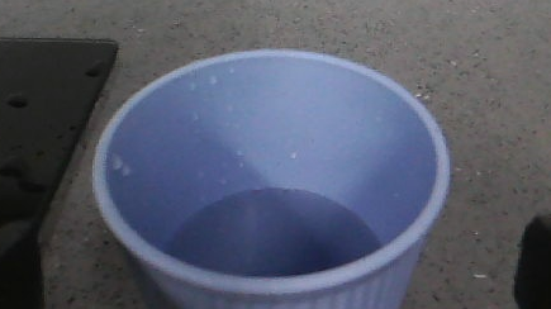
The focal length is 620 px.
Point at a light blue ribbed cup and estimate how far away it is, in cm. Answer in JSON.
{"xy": [261, 120], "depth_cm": 19.4}
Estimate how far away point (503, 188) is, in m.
0.294
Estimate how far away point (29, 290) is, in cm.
10.8
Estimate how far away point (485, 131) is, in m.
0.329
